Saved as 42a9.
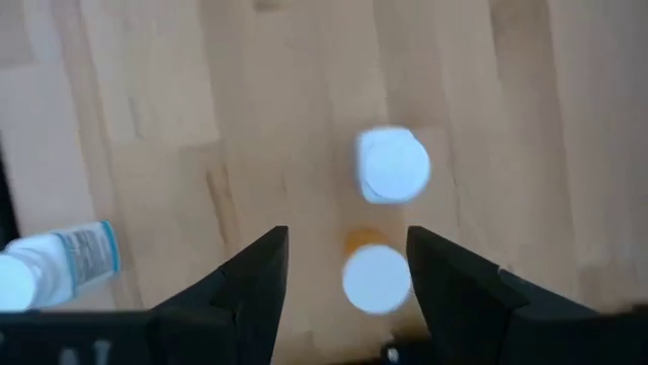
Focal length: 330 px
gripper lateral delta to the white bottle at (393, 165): Right by 0.030 metres.
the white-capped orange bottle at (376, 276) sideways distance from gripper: Right by 0.024 metres.
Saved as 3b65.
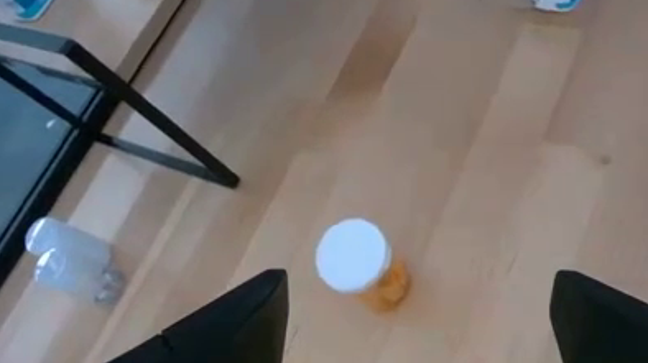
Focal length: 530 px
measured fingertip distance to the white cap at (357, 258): 0.207 metres.
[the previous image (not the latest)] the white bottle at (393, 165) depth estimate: 0.189 metres.
